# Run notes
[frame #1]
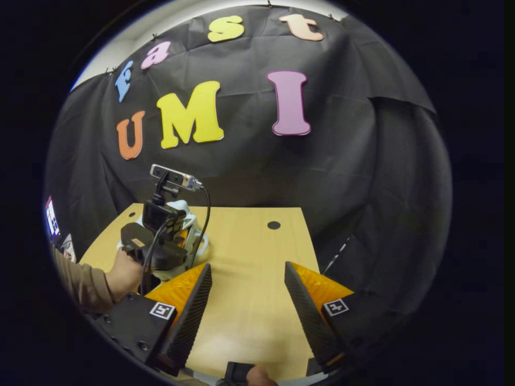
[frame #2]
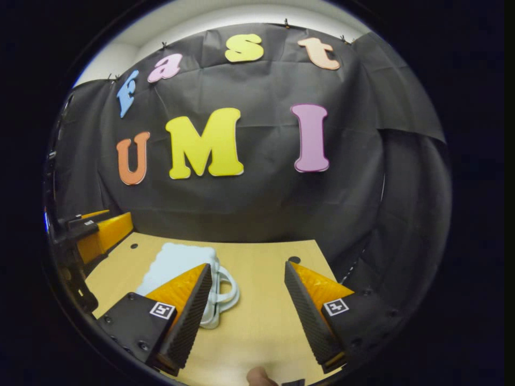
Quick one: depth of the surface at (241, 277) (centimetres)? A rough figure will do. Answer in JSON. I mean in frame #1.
{"answer_cm": 50}
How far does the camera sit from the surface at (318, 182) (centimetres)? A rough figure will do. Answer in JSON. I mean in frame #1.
{"answer_cm": 82}
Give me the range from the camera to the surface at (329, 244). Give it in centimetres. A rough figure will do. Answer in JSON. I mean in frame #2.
{"answer_cm": 86}
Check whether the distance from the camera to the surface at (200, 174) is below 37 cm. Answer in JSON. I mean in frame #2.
{"answer": false}
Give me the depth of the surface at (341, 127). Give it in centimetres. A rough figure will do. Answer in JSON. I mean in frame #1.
{"answer_cm": 70}
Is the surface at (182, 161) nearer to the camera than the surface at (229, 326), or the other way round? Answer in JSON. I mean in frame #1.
{"answer": "surface at (229, 326)"}
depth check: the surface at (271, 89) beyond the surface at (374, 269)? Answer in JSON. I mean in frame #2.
{"answer": false}
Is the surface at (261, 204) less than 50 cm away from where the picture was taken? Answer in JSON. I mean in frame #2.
{"answer": false}
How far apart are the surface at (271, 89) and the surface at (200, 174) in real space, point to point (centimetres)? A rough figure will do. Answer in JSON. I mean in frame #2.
{"answer_cm": 55}
